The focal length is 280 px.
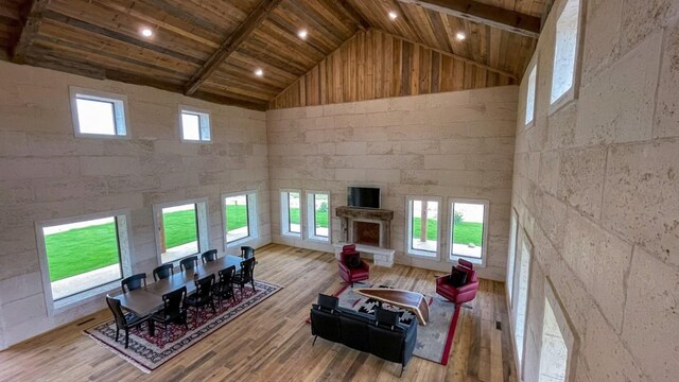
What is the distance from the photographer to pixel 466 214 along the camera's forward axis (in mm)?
7699

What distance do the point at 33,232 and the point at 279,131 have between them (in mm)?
6549

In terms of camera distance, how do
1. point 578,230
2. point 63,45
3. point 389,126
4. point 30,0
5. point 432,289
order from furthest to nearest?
point 389,126, point 432,289, point 63,45, point 30,0, point 578,230

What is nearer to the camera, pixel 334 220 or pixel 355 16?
pixel 355 16

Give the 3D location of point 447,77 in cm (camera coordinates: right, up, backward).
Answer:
(280, 294, -723)

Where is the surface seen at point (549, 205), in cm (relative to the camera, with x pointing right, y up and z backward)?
(212, -14, -281)

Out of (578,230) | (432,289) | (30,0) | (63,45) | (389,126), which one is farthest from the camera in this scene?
(389,126)

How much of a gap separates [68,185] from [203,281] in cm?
324

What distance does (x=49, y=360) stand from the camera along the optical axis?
14.9ft

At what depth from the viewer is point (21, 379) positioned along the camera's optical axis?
162 inches

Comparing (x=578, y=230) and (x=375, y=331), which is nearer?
(x=578, y=230)

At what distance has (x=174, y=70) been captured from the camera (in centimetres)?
679

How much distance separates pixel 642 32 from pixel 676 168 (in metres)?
0.71

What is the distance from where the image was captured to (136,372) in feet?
14.0

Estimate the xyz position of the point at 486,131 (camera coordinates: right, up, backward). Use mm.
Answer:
(3645, 1487, -6895)

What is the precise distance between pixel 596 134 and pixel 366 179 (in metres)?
6.83

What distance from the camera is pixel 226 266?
6477 mm

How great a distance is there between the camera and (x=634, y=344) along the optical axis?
47.6 inches

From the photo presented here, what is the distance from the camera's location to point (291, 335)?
516 cm

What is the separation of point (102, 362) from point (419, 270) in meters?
7.07

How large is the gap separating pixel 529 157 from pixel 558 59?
1609mm

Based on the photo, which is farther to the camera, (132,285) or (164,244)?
(164,244)

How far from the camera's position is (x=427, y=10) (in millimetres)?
5004
